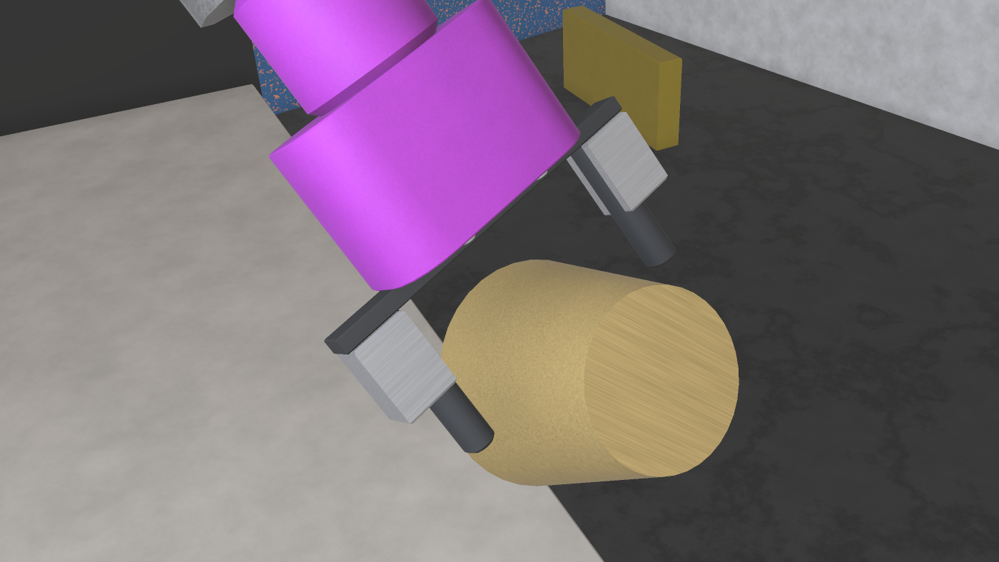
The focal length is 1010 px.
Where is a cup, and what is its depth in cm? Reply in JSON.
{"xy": [591, 374], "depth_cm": 30.7}
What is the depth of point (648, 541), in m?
1.715
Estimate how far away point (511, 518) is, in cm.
75.3
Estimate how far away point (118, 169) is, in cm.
129.7
